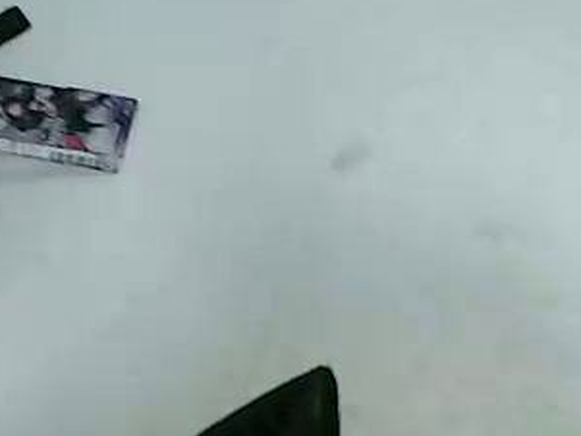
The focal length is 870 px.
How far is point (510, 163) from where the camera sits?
44.6 cm

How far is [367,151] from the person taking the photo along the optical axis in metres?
0.478

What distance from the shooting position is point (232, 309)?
0.457 meters

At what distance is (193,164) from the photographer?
511mm

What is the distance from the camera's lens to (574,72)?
0.460 metres

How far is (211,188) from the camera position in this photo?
0.499 metres

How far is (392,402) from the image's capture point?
40.4 cm

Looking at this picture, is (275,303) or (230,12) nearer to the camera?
(275,303)

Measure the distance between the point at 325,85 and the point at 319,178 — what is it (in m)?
0.063

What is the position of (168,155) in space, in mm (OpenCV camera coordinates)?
(-70, -36, 520)

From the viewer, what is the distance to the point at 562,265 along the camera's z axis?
410 millimetres

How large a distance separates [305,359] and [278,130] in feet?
0.468

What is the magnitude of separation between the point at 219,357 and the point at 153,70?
0.665 ft

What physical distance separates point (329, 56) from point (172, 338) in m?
0.189

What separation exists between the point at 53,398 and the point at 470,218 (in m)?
0.234

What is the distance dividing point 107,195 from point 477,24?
236 mm

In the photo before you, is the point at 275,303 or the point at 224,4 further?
the point at 224,4

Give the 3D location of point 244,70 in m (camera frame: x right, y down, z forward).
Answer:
(-0.027, -0.089, 0.535)

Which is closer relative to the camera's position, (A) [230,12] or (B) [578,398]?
(B) [578,398]

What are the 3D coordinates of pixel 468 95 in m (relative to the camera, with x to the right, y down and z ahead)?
(0.098, -0.068, 0.475)

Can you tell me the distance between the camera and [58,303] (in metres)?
0.492
